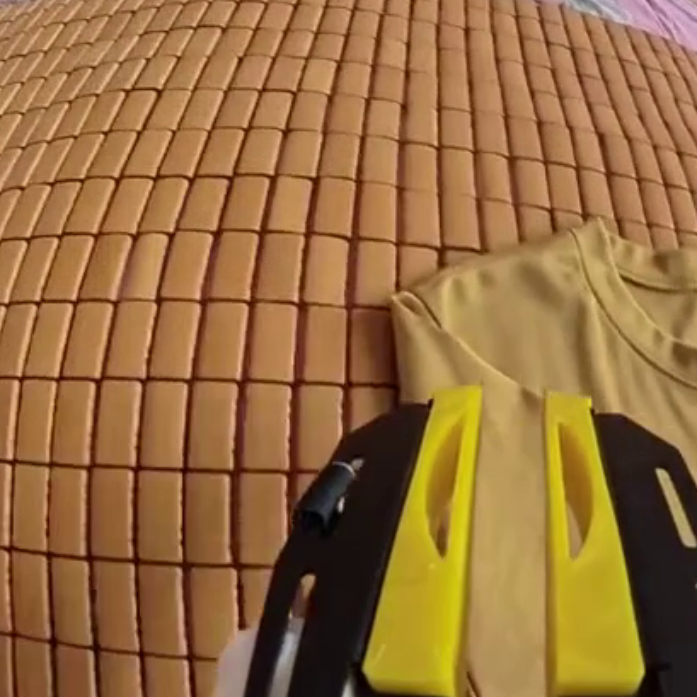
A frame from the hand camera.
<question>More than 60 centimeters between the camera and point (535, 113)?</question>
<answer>No.</answer>
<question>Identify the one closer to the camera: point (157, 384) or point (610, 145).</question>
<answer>Pretty sure it's point (157, 384).</answer>
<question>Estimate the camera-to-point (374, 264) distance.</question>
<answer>Maybe 27.0 centimeters.</answer>
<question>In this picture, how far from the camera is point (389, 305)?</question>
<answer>The depth is 26.0 centimeters.</answer>
